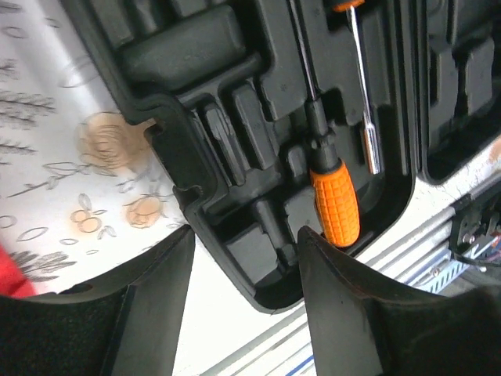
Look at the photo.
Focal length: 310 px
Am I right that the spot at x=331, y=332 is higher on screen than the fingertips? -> no
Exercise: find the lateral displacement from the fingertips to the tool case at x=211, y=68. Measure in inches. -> left: 0.5
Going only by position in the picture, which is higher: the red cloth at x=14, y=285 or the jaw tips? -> the jaw tips
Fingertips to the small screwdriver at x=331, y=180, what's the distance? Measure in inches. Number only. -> 2.3
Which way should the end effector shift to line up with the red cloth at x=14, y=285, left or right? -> left
